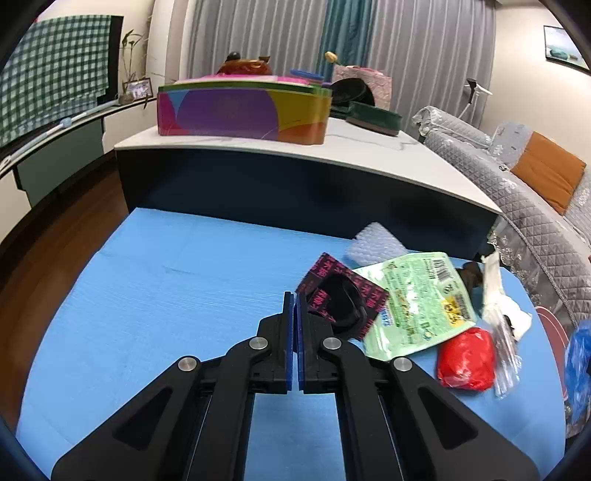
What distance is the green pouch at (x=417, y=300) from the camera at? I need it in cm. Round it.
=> Roughly 19 cm from the viewpoint.
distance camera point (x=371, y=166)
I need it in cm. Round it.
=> 24 cm.
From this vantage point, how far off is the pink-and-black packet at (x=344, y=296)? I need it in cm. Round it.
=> 15 cm from the camera.
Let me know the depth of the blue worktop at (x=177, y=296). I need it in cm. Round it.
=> 19 cm, roughly.
